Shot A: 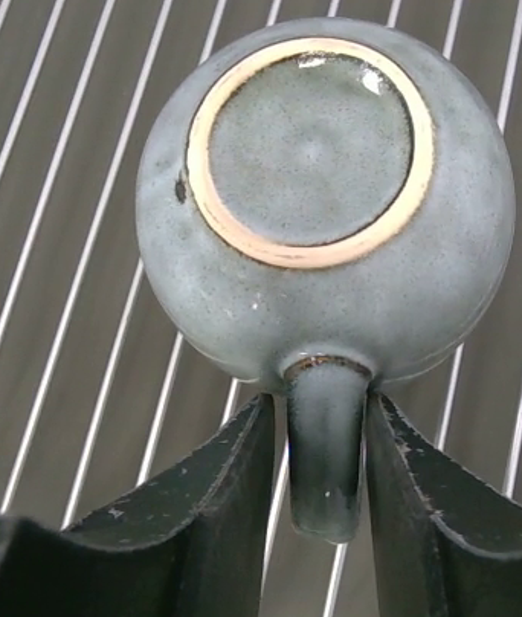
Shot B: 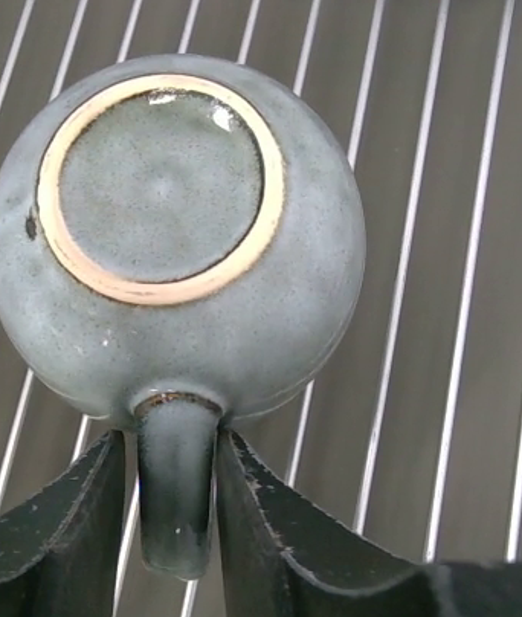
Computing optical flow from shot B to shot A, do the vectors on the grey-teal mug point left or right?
Right
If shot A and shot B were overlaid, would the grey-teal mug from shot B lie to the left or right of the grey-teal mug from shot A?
Left
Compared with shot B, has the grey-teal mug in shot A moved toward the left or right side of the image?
Right
